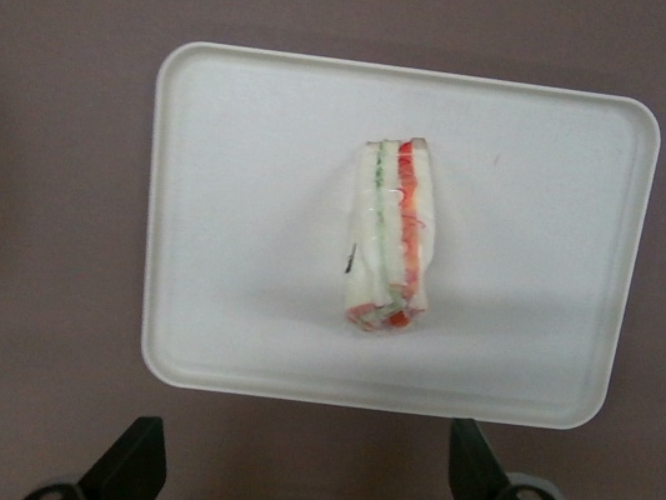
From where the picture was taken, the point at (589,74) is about 36.0 cm away.
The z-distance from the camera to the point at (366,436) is 40.2 cm.
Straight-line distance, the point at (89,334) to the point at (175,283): 8.6 cm.
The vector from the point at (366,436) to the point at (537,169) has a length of 25.6 cm.
